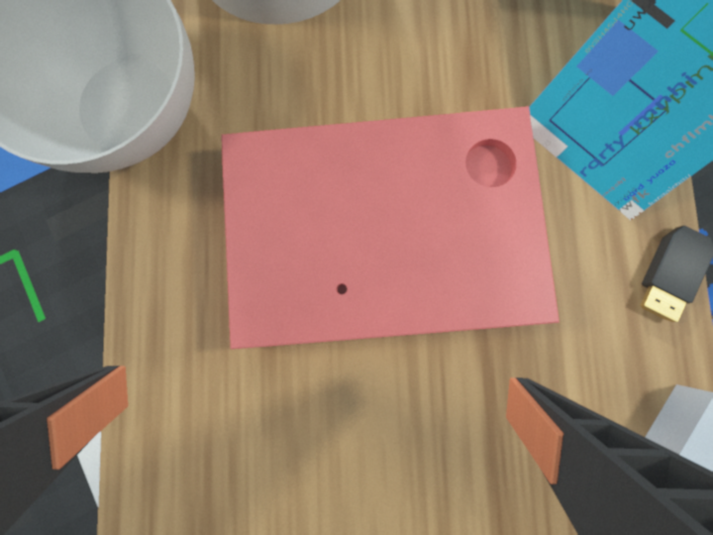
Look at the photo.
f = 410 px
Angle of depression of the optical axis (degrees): 83
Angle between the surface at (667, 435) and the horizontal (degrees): 90
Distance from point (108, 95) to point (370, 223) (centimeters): 13.3
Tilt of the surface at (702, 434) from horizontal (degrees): 0
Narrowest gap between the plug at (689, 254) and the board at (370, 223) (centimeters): 4.1
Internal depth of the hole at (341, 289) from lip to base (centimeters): 0.7
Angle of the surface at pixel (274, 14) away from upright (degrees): 4
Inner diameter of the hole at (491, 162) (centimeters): 2.0
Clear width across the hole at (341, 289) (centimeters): 0.4
